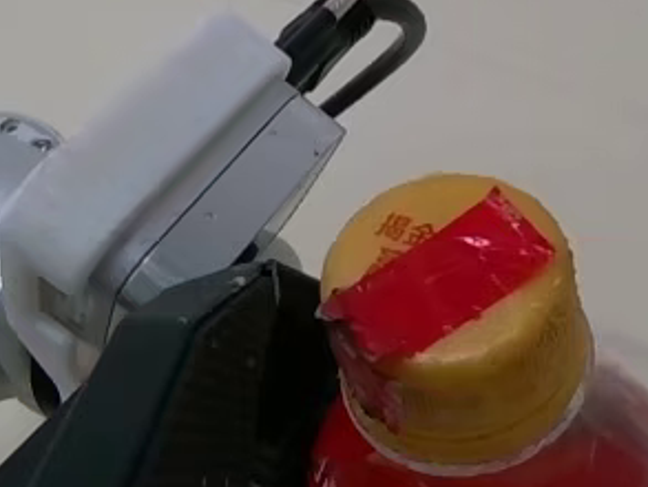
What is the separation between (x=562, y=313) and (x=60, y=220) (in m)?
0.069

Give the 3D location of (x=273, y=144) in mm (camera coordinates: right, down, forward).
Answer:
(-7, -14, 131)

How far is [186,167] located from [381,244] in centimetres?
3.5

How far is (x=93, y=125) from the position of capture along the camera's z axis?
0.419ft

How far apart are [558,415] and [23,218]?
0.077 metres

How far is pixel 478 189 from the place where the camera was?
0.343 feet

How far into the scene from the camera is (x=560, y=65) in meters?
0.413

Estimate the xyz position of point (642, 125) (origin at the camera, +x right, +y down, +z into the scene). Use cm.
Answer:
(14.0, -5.2, 37.1)

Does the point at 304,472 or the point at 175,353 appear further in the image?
the point at 304,472

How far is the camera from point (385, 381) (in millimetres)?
97

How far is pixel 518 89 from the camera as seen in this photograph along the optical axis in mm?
407

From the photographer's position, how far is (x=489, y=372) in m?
0.093

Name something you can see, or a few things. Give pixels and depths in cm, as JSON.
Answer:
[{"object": "yellowish cap", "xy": [456, 293], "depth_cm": 9.7}]

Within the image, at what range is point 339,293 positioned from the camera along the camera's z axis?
0.339 ft

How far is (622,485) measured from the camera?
120mm
